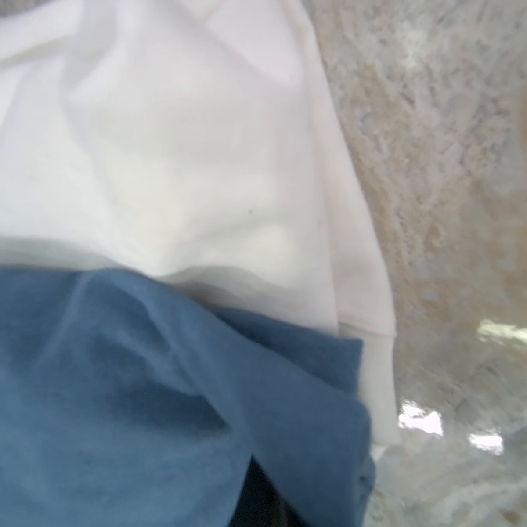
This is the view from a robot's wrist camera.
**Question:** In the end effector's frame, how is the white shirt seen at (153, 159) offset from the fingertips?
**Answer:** left: 4.1 centimetres, up: 7.4 centimetres, forward: 2.9 centimetres

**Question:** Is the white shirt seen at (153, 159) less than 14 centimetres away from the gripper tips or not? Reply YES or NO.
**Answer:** YES

